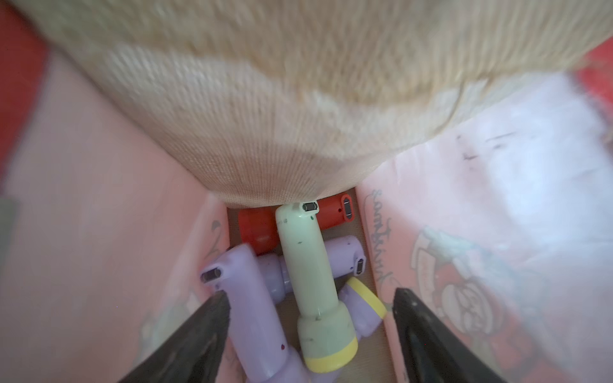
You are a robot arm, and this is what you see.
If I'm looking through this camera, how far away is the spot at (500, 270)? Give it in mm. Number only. 142
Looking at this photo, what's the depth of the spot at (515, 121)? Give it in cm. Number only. 10.4
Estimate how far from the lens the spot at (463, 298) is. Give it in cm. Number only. 16.4
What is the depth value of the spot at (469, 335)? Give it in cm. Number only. 15.8
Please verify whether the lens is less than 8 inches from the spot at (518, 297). yes
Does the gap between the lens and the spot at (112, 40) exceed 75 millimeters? no
